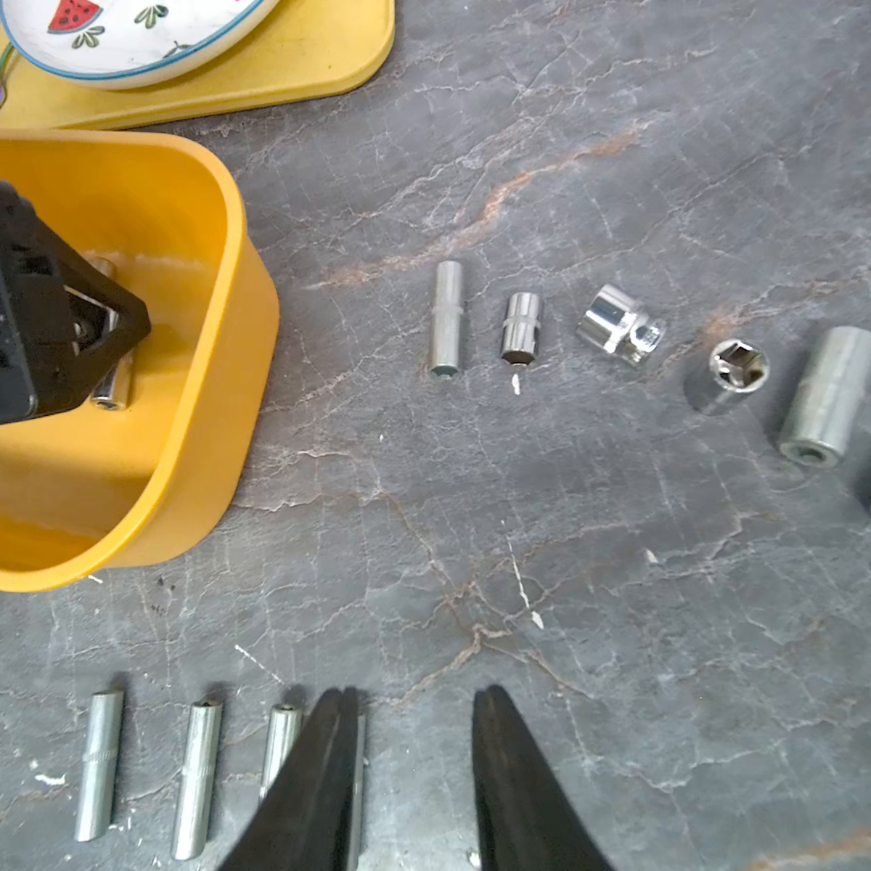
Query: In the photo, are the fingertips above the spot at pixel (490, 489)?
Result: no
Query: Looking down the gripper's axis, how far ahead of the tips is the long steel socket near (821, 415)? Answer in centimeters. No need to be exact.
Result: 10
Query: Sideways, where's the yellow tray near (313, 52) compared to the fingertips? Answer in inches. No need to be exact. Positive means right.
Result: -2
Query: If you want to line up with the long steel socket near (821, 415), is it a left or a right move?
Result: right
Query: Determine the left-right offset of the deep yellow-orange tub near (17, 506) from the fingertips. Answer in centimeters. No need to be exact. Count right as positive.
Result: -19
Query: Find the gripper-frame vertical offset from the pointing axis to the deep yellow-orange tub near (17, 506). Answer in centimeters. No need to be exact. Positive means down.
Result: 4
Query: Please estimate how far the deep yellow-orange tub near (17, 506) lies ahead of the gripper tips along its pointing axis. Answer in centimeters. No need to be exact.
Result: 13
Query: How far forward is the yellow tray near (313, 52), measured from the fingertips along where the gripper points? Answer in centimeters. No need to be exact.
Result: 27
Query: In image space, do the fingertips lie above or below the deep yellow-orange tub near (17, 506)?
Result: below
